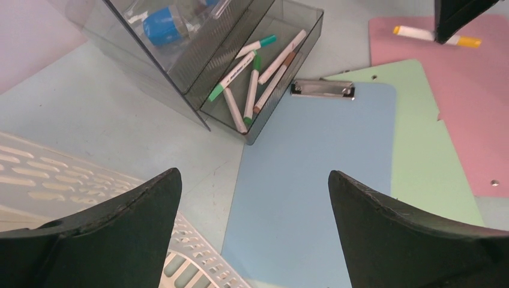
> Estimate how far the marker near <268, 73> sits to the left or right of the gripper tips. Roughly is fine.
It comes to 2 cm to the right.
> Tell me how far into the scene the marker near <268, 73> sits, measured from the camera. Roughly is fine.
It's 42 cm away.
